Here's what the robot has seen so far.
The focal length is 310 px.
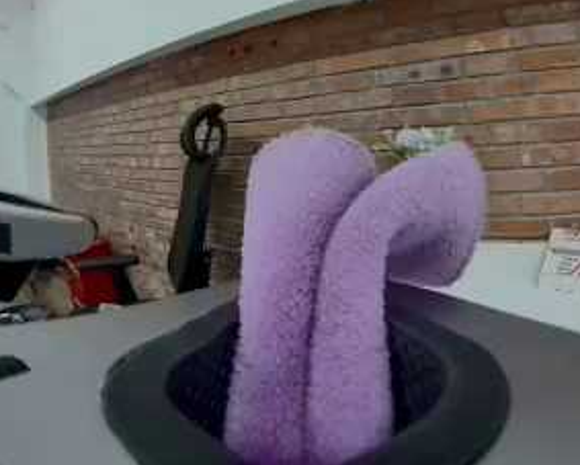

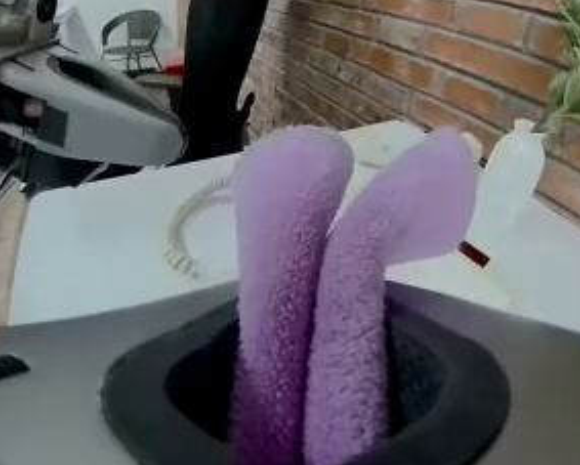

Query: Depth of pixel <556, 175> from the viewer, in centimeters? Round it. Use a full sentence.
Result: The scene depth at pixel <556, 175> is 34 centimeters.
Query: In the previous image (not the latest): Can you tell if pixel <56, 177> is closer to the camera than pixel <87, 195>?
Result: No
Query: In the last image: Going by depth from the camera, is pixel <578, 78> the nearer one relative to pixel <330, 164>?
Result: No
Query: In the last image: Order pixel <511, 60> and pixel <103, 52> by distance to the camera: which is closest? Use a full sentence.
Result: Of the two, pixel <511, 60> and pixel <103, 52>, the one nearest the camera is pixel <511, 60>.
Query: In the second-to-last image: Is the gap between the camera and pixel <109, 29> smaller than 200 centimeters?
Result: Yes
